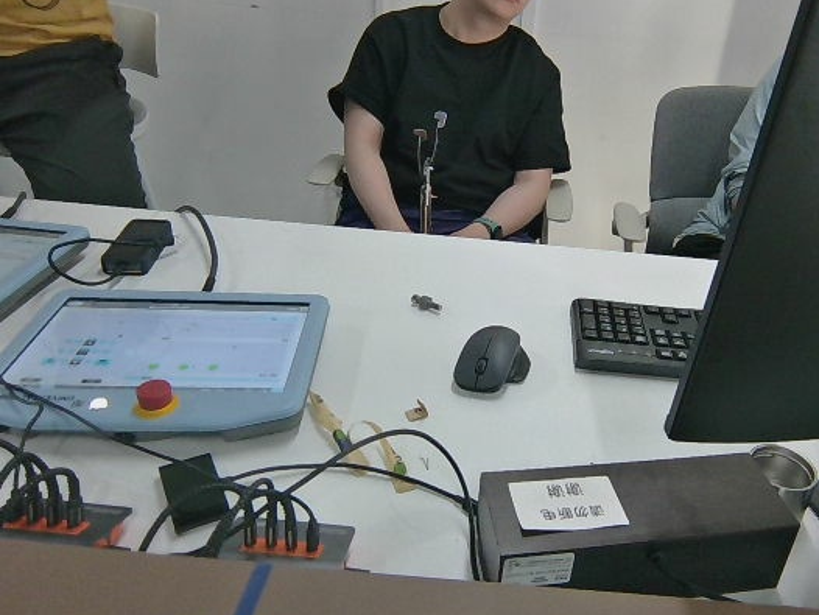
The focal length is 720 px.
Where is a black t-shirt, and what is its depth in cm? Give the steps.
Position in the image: (495, 89)
Opposite edges: (406, 10), (497, 194)
Size in the image = √((497 − 406)² + (194 − 10)²) = 205 px
Real size ≈ 39.5 cm
Distance = focal length × real size / size in the image = 720 × 39.5 / 205 = 138.7 cm
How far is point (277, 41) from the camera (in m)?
2.153
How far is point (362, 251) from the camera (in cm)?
100.1
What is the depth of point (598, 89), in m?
2.188
